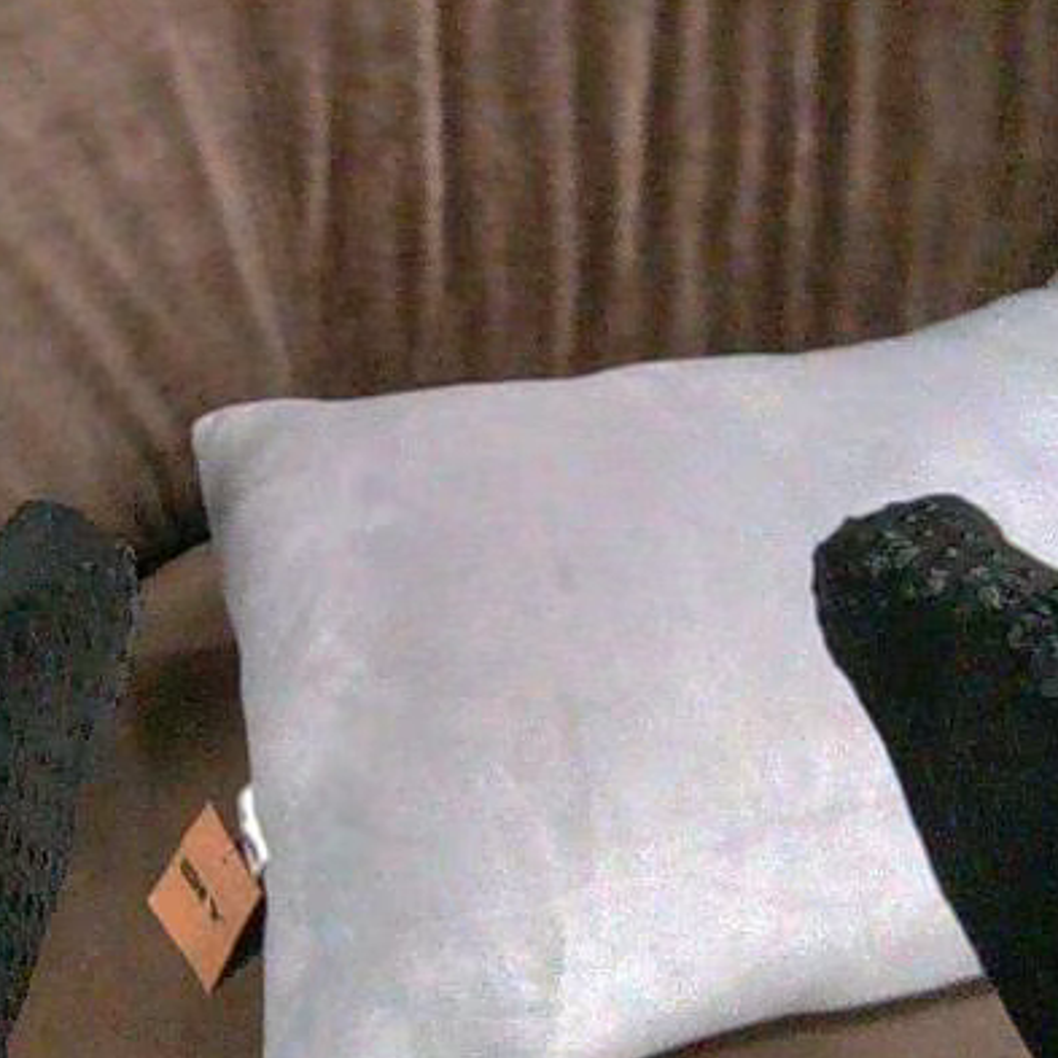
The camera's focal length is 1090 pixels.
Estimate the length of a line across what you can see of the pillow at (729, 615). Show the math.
True size ≈ 22.8 cm
Endpoints: (690, 363), (792, 1011)
Apparent size = √((792 - 690)² + (1011 - 363)²) = 656 px
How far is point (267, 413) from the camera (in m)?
0.435
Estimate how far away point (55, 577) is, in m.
0.088
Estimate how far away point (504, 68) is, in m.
0.511
